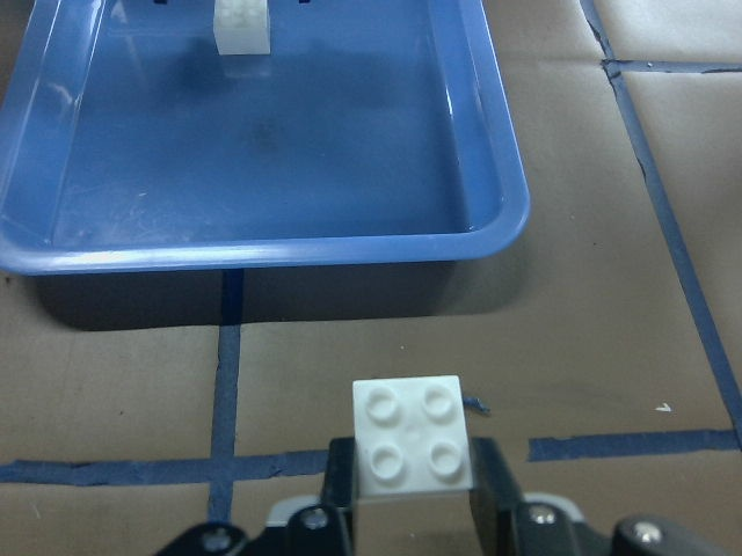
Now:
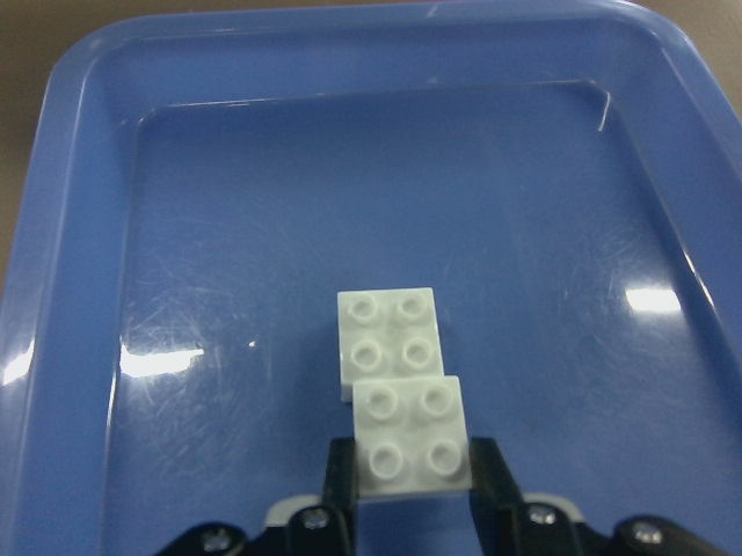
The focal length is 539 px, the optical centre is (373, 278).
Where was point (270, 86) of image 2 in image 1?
out of view
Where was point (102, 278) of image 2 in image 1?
out of view
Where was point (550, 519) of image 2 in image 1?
on the gripper
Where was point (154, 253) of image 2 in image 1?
out of view
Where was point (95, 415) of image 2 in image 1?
[87, 47]
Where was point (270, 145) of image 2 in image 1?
out of view
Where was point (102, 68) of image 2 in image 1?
out of view
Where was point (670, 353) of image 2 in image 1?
[404, 50]
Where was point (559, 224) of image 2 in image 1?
out of view
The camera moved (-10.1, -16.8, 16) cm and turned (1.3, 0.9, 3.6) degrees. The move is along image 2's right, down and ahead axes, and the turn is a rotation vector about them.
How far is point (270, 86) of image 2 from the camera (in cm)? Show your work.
Same point in image 1: out of view, so can't triangulate
Estimated depth ≈ 24.2 cm
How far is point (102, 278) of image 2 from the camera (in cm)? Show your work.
Same point in image 1: out of view, so can't triangulate
Estimated depth ≈ 19.4 cm
